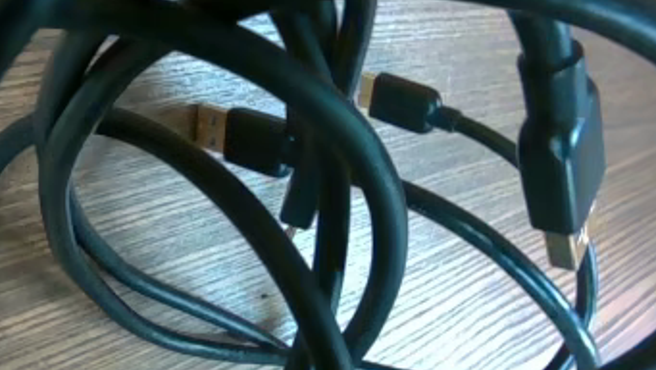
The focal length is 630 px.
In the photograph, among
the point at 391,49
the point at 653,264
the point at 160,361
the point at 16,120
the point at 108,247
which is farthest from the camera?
the point at 653,264

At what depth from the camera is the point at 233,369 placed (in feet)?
0.68

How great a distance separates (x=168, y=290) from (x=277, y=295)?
50mm

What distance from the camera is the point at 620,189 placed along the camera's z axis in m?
0.40

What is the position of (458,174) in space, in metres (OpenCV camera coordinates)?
(0.054, -0.004, 0.275)

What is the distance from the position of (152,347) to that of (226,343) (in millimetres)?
25

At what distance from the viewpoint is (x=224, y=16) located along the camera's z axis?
72mm

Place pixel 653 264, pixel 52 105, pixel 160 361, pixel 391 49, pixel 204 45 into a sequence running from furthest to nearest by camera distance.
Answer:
pixel 653 264, pixel 391 49, pixel 160 361, pixel 52 105, pixel 204 45

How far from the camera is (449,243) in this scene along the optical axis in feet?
0.93

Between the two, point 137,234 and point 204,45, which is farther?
point 137,234

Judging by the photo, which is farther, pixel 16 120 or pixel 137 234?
pixel 137 234

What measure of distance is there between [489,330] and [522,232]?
0.05 meters

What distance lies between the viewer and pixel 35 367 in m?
0.15

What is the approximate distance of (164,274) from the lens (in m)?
0.18

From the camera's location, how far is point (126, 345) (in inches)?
6.88

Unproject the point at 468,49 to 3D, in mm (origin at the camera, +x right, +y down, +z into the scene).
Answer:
(54, -53, 258)

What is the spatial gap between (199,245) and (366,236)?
7.7 cm

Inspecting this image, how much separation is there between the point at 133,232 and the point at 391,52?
0.11 meters

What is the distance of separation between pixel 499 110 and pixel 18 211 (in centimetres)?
20.8

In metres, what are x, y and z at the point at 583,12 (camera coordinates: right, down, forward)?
(0.026, -0.018, 0.070)

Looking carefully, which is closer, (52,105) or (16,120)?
(52,105)

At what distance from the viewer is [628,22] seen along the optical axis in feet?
0.23

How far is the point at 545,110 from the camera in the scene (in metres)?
0.09
